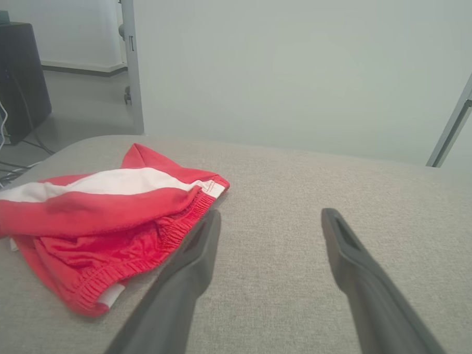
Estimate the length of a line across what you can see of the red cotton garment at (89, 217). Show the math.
True size ≈ 18.0 cm
Opposite edges: (39, 277), (148, 148)
Apparent size = √((148 - 39)² + (277 - 148)²) = 169 px
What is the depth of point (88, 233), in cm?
20.6
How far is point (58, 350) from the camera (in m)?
0.17
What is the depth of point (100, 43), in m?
2.13
